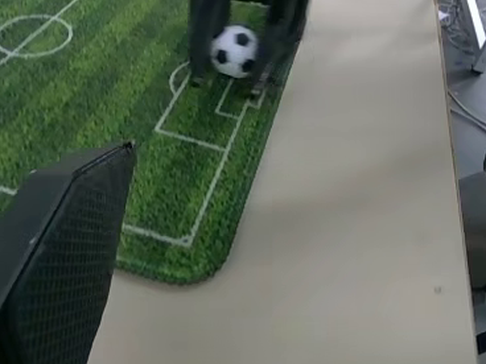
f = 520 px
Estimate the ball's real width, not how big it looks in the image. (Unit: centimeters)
1.8 centimeters.
